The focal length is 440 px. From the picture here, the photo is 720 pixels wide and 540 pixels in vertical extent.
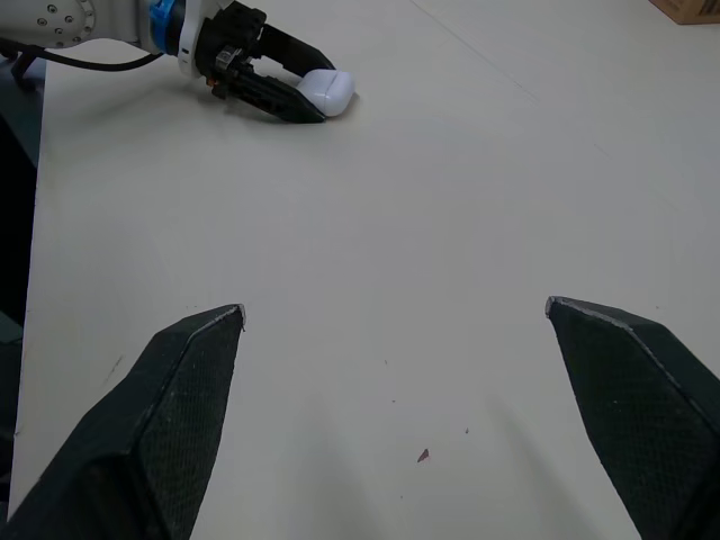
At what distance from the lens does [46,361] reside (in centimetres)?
23.2

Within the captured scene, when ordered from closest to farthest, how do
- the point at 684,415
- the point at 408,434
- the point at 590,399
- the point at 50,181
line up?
the point at 684,415 → the point at 590,399 → the point at 408,434 → the point at 50,181

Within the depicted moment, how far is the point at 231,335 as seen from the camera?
0.316 ft

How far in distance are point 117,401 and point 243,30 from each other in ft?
1.11

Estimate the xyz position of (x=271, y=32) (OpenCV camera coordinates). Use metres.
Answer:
(-0.070, -0.196, 0.356)

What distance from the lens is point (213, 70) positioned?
0.33 metres

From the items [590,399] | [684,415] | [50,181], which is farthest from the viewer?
[50,181]

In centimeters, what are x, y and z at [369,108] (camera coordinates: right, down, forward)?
(1.0, -13.9, 37.5)

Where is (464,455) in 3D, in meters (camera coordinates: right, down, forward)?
(0.046, 0.079, 0.189)

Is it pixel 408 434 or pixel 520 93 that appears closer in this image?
pixel 408 434

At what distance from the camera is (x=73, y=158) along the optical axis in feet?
1.11

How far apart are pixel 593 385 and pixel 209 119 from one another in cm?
35.8

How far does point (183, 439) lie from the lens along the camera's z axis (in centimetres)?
6.9

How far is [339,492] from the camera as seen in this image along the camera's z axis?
0.18m

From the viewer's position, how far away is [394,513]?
175 mm

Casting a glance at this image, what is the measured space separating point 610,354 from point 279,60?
36.8 cm

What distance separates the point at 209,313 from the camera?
9.6 centimetres

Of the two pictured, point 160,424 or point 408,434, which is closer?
point 160,424

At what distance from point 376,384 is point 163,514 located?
0.515ft

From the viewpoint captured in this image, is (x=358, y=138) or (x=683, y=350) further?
(x=358, y=138)

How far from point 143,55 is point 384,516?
0.45 m

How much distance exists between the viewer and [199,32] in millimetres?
321
